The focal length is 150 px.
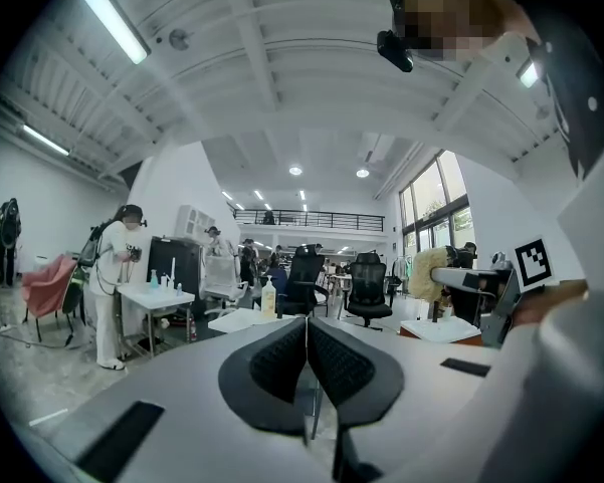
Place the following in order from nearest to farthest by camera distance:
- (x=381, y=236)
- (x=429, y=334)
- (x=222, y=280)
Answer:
(x=429, y=334) < (x=222, y=280) < (x=381, y=236)

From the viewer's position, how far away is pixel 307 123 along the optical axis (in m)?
1.379

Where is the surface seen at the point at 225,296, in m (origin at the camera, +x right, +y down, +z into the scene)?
(-0.999, 0.721, 1.809)

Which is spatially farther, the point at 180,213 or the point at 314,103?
the point at 180,213

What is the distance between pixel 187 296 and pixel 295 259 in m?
1.293

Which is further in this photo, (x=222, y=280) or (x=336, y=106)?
(x=222, y=280)

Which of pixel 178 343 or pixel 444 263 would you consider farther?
pixel 178 343

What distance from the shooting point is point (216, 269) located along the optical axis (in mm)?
1908

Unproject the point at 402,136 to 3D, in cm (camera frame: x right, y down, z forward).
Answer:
(110.7, -117.8, 129.5)

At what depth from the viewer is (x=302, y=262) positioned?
189.6 cm

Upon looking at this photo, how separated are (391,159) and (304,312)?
6.196m

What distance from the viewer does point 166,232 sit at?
244.5 cm

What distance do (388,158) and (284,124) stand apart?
528.7 centimetres

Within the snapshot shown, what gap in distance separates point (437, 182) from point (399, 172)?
1553 millimetres

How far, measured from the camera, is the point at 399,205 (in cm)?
590.5

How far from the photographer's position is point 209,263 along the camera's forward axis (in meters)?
1.902

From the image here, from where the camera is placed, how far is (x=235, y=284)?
1.948m

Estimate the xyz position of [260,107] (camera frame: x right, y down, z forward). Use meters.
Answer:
(-0.463, -1.478, 1.334)

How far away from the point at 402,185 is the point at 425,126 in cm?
537.2

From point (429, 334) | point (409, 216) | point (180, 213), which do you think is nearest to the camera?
point (429, 334)

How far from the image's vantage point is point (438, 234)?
11.856ft

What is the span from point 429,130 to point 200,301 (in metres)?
3.728

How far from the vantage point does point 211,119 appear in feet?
4.638
